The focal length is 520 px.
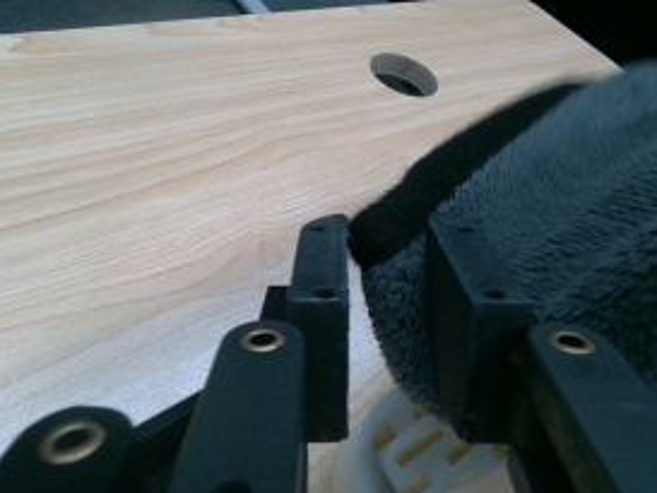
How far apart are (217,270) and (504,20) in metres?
0.388

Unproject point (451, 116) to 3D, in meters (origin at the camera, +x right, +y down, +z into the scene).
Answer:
(0.081, -0.085, 0.339)

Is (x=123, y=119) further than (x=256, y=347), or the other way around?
(x=123, y=119)

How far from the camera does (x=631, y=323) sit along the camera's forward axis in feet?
0.283

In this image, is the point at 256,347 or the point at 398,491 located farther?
the point at 398,491

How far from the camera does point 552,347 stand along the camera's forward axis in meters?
0.068

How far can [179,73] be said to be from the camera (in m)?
0.289

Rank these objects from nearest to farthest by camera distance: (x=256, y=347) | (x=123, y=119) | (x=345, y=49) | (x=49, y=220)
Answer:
1. (x=256, y=347)
2. (x=49, y=220)
3. (x=123, y=119)
4. (x=345, y=49)

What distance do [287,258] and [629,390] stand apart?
0.584 ft

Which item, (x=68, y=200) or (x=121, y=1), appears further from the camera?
(x=121, y=1)

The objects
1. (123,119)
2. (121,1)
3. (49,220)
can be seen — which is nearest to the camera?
(49,220)

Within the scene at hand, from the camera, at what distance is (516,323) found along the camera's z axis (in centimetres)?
7.5

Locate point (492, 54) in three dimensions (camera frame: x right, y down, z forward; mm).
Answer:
(133, -156, 416)

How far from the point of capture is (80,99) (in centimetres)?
25.5

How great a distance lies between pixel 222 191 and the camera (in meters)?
0.244

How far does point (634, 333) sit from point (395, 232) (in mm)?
52

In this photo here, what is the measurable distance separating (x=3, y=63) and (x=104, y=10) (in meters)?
1.325

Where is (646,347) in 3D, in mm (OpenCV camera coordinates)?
(53, 17, 86)

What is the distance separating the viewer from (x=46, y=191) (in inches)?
8.53

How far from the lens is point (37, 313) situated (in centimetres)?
18.4

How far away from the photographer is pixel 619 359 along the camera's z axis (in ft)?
0.214

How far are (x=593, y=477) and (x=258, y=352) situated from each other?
0.133ft

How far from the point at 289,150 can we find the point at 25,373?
0.523 ft
